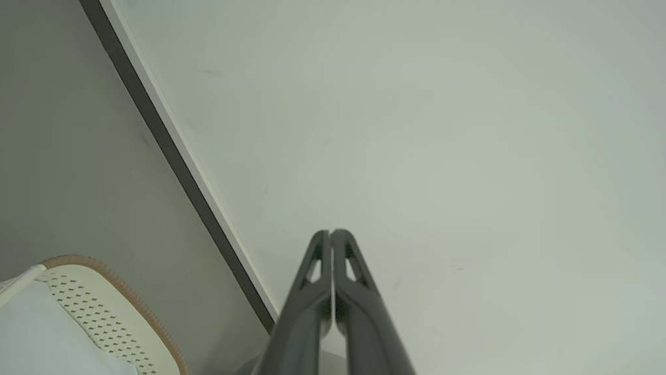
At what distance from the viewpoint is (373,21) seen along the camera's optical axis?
0.591 metres

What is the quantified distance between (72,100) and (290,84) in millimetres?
389

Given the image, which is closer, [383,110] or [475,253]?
[383,110]

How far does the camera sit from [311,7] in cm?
59.0

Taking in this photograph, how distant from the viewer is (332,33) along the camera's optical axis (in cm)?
60.4

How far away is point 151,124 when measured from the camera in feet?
2.319

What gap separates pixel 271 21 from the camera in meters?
0.605

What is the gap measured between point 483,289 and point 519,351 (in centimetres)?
27.0

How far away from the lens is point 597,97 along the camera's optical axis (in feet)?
1.977

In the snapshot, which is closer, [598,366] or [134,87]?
[134,87]

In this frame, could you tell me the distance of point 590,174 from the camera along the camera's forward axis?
2.171ft

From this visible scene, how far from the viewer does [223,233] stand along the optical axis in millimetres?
806

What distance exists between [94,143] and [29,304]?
317 millimetres

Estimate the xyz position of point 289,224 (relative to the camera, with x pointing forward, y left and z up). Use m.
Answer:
(0.785, 0.107, -0.091)

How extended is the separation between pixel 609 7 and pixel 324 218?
25.67 inches

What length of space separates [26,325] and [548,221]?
931 mm

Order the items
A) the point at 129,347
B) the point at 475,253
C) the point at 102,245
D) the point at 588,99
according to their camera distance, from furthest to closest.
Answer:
the point at 475,253 → the point at 588,99 → the point at 102,245 → the point at 129,347

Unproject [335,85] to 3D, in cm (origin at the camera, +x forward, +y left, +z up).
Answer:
(64.2, -0.5, 19.7)

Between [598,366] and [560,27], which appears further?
[598,366]

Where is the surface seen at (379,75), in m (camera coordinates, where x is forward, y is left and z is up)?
(0.627, -0.087, 0.210)

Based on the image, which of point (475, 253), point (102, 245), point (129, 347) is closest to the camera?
point (129, 347)

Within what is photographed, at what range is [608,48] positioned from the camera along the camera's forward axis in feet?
1.866

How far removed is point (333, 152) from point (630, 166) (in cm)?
60.7
